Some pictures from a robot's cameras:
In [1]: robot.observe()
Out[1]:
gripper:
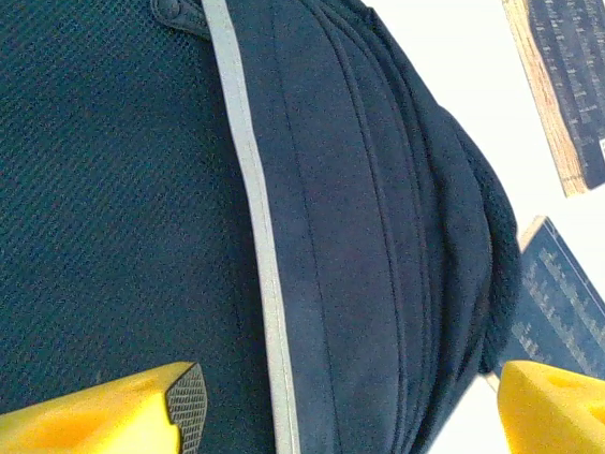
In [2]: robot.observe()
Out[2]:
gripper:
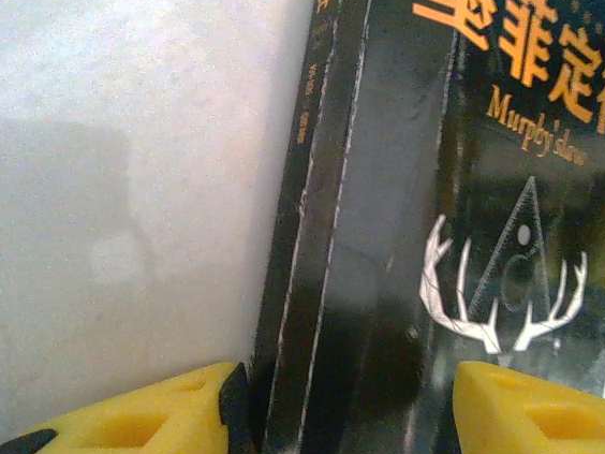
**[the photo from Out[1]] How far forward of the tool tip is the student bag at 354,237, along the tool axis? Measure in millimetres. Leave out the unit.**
83

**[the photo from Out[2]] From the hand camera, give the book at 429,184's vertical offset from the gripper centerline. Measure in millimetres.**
up by 39

